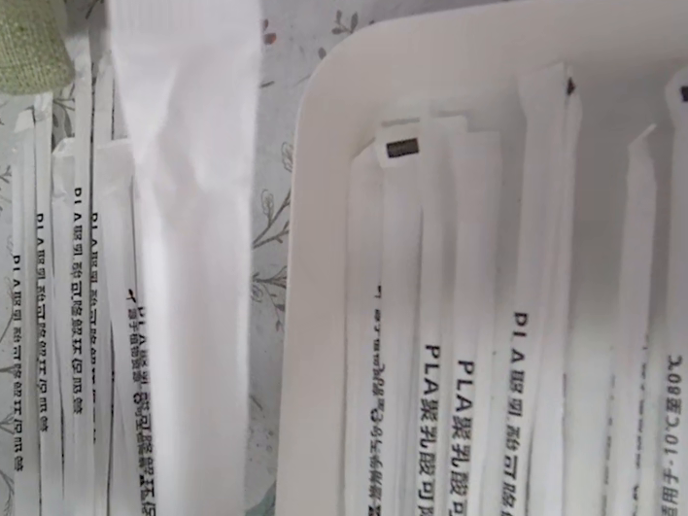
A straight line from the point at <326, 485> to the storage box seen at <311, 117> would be 11.3 centimeters long.
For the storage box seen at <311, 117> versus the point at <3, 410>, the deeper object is the point at <3, 410>.
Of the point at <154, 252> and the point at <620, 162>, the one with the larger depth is the point at <620, 162>.
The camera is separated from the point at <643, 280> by 20.6 centimeters.
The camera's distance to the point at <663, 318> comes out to 20.5 centimeters.
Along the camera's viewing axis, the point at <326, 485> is 22.1 centimeters out.
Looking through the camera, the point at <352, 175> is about 22.8 centimeters away.
